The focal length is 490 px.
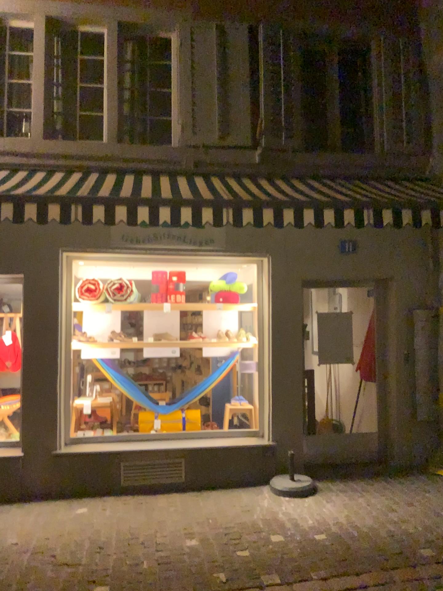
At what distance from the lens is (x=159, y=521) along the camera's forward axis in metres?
4.23

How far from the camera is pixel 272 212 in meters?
4.02

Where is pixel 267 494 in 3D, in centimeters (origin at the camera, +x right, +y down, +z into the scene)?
(46, 198, 478)

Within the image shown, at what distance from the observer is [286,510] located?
438cm

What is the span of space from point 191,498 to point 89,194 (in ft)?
9.85

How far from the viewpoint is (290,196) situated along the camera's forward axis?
14.4 feet

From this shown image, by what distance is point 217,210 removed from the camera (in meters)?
3.99

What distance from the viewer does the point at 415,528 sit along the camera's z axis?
3.98m

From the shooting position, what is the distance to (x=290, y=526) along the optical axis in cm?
406

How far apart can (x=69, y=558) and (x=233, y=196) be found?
312cm

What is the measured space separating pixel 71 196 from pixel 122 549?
276 cm

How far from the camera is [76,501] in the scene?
4.81 metres

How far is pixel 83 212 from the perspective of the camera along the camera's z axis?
3.79 metres

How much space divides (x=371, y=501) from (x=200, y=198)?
3.15 meters

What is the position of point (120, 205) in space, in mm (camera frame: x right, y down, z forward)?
(-787, -654, 3871)

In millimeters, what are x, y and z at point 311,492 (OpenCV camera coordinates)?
(869, 1936, 4730)
